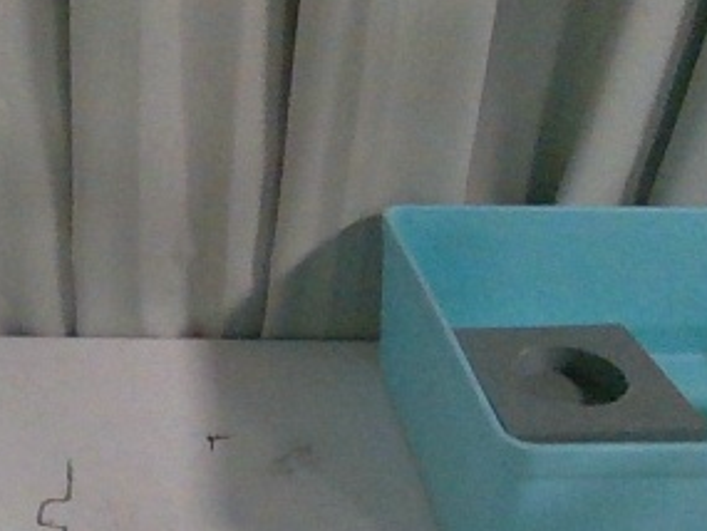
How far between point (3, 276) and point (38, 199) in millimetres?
61

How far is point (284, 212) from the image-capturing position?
0.59 m

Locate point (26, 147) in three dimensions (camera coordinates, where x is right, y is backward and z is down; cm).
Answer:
(-18.6, -55.1, -6.8)

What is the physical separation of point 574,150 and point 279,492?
0.876 feet

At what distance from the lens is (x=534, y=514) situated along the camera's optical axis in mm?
412

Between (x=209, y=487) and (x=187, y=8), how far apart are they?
9.85 inches

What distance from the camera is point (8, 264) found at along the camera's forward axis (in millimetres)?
591

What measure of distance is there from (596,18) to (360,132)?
13.9 centimetres

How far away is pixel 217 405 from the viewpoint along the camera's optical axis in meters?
0.57

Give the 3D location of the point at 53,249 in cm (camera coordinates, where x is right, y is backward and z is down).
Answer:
(-18.3, -59.1, -1.1)

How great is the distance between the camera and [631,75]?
593 mm

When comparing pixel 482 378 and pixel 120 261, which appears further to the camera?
pixel 120 261

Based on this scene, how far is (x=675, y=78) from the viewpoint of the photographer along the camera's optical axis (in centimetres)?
61.7

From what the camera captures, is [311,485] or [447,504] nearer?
[447,504]

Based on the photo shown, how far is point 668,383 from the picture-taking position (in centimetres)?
48.3

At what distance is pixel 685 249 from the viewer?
2.122 ft

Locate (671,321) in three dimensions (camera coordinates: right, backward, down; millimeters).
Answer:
(197, -669, 37)

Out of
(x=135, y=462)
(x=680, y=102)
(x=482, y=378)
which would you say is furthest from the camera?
(x=680, y=102)

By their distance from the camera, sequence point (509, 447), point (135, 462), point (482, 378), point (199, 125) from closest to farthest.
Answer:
1. point (509, 447)
2. point (482, 378)
3. point (135, 462)
4. point (199, 125)

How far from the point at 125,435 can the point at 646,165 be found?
352mm

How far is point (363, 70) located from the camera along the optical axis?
54.6 cm

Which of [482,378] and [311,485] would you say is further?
[311,485]
